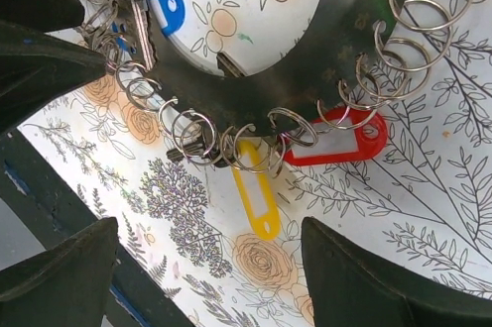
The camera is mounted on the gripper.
The side-to-side move that centers the gripper on the red tag near 371,146 is 6 cm to the right.
From the lens, the red tag near 371,146 is about 15 cm away.
